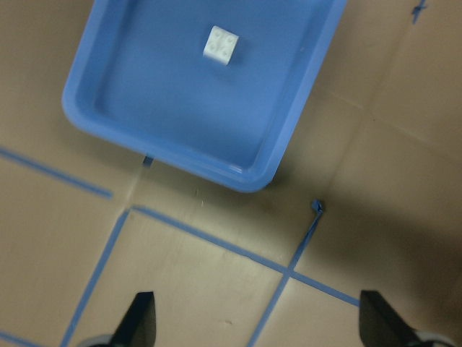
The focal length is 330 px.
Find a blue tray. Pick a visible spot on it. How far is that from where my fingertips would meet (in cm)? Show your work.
Where the fingertips would meet: pixel (258, 295), depth ≈ 16.0 cm
Blue tray: pixel (143, 90), depth ≈ 42.3 cm
Forward = object depth - fingertip depth = 42.3 - 16.0 = 26.3 cm
Right of the fingertips ≈ -12.5 cm
Down from the fingertips ≈ -16.4 cm
Straight-line distance = √(forward² + right² + down²) = √(26.3² + (-12.5)² + (-16.4)²) = 33.4 cm
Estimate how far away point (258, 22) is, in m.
0.423
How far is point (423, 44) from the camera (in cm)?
44.6
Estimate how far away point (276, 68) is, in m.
0.433
